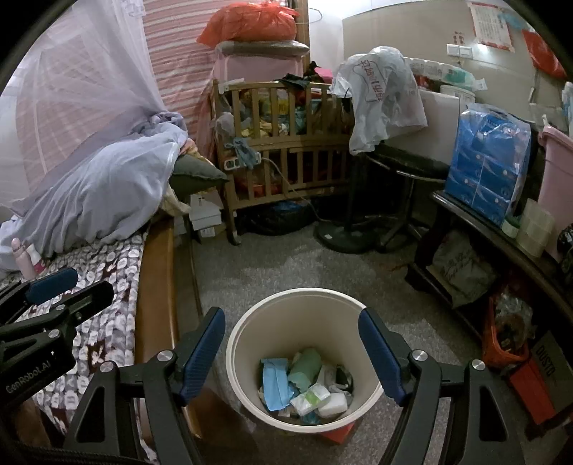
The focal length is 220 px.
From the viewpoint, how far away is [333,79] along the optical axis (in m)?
0.750

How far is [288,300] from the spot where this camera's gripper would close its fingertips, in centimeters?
29.4

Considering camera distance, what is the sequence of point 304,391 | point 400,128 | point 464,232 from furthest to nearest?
point 400,128 → point 464,232 → point 304,391

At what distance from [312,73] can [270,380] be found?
163.8 centimetres

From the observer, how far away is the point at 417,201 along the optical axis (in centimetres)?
106.2

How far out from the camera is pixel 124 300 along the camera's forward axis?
267 millimetres

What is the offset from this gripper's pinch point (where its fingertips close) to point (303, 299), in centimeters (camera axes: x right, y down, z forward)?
(2.8, 5.3, 29.5)

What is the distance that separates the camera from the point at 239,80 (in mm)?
714

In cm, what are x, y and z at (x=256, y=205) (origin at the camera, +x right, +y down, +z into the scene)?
(-17.0, -25.9, 114.9)

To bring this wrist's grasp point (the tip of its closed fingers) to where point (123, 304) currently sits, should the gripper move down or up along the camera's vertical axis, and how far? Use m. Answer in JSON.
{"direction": "down", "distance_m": 0.039}

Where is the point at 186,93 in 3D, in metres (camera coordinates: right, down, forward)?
(-0.697, -1.093, 1.098)

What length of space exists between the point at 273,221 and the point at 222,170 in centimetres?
38.1

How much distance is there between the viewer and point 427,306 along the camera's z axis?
2.597 feet

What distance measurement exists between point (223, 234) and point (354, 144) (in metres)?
0.837

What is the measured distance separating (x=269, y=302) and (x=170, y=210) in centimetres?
32.9

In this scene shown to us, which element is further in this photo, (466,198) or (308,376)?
(466,198)

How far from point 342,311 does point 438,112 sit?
3.024 feet

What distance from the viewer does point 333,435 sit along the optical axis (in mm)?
425

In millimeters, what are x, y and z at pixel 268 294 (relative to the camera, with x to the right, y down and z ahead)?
(-83, 167, 897)

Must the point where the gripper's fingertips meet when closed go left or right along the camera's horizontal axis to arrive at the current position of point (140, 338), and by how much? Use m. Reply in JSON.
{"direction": "left", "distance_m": 0.207}

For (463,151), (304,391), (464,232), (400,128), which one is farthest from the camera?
(400,128)

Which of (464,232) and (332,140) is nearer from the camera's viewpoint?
(464,232)

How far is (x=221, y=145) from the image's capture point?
86.8 cm

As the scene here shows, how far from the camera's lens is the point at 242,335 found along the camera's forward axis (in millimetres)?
360

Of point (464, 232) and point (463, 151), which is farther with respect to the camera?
point (464, 232)

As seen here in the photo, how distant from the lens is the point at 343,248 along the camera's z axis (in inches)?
42.65

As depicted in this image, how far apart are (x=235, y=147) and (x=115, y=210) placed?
641mm
